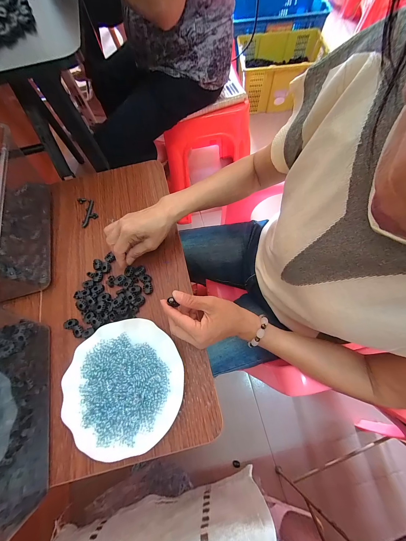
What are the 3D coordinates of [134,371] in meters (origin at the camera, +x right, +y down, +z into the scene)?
(-0.106, 0.158, 0.324)

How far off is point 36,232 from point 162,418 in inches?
16.00

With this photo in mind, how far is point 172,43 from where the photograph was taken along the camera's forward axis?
0.475 meters

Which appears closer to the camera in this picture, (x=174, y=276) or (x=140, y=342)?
(x=140, y=342)

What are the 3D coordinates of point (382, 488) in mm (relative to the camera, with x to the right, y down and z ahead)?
(536, 652, 624)

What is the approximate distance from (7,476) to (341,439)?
0.882 metres

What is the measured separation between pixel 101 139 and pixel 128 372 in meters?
0.656

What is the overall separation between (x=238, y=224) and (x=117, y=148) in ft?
1.501

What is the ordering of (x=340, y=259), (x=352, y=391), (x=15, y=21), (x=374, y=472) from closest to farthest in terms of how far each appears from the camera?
(x=340, y=259) < (x=352, y=391) < (x=15, y=21) < (x=374, y=472)

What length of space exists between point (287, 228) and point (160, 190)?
335 millimetres

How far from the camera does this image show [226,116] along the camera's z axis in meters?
0.668

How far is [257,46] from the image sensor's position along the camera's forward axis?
3.721ft

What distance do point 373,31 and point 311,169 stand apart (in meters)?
0.108

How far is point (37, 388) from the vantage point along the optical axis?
0.320m

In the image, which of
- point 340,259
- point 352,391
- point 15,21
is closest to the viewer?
point 340,259

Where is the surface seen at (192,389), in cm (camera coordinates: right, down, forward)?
(-1.7, 19.5, 34.3)

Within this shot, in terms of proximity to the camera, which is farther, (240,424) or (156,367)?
(240,424)

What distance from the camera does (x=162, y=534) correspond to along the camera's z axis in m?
0.315

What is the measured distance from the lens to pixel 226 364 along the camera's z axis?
44.7cm

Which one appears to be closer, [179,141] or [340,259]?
[340,259]

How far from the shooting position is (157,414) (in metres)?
0.306

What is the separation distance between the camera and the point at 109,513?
54.3cm

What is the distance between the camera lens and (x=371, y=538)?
0.551 m
